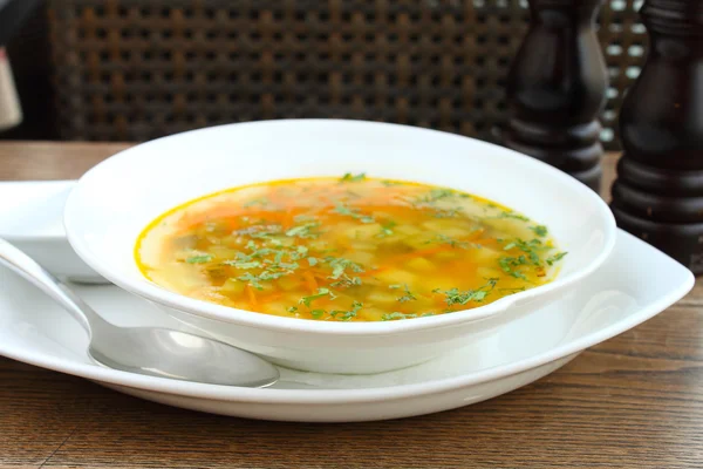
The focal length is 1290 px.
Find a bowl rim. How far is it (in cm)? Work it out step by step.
Location: (335, 325)
Edges: (68, 240), (607, 255)
Size in the image = sqrt((607 - 68)^2 + (255 - 240)^2) = 539 px
Real size: about 19.5 cm
Distance = focal length * real size / size in the image = 1290 * 19.5 / 539 = 46.7 cm
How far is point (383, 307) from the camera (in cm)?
53.3
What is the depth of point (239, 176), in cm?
67.7
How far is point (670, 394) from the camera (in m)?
0.532
